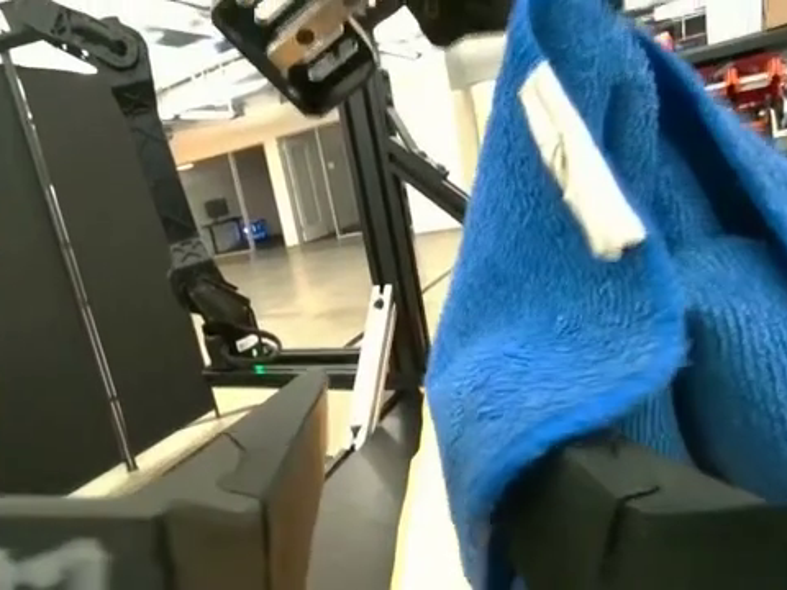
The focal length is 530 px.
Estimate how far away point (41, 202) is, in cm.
202.9
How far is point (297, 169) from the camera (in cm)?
518.1
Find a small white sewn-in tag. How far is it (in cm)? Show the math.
Pixel: (573, 158)
Endpoints: (526, 78), (624, 249)
Size in pixels = sqrt((624 - 526)^2 + (249 - 78)^2) = 197 px
Real size: about 3.5 cm
Distance from the camera = focal length * real size / size in pixels = 530 * 3.5 / 197 = 9.4 cm
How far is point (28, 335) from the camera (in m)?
2.00
